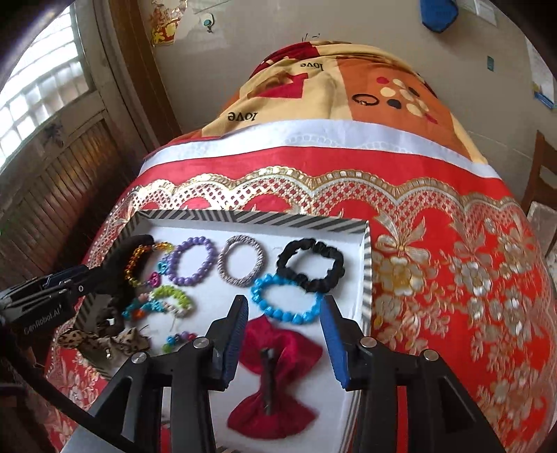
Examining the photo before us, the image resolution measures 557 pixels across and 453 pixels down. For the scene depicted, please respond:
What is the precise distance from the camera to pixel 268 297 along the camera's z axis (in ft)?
0.670

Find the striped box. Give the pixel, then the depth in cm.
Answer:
[244, 218], 24.0 cm

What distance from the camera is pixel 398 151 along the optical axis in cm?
24.3

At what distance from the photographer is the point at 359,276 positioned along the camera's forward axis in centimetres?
19.9

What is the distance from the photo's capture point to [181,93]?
20.24 inches

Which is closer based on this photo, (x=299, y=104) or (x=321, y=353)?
(x=321, y=353)

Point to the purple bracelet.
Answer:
[193, 260]

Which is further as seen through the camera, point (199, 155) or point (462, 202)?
point (199, 155)

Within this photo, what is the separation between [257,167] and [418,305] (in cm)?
26.1

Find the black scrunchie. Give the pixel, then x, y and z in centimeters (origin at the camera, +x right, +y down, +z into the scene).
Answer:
(311, 263), at (3.2, 1.7, 22.1)

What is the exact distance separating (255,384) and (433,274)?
209mm

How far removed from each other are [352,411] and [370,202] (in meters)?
0.221

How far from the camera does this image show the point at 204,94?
520 mm

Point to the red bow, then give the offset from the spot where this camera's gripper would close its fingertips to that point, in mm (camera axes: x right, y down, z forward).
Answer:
(279, 378), offset (-2, 63, 13)

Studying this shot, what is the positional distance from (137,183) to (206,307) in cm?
32.0

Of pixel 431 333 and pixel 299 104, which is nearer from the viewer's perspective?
pixel 431 333

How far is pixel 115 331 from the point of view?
0.177m

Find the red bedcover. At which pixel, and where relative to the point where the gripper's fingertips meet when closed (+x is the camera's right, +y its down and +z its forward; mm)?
(435,195), offset (203, -104, 93)

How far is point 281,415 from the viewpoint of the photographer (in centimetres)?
12.3

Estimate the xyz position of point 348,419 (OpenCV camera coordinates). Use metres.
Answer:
(0.047, 0.120, 0.108)

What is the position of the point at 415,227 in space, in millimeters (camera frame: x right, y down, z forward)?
(163, -24, 223)

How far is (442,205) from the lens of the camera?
8.60 inches
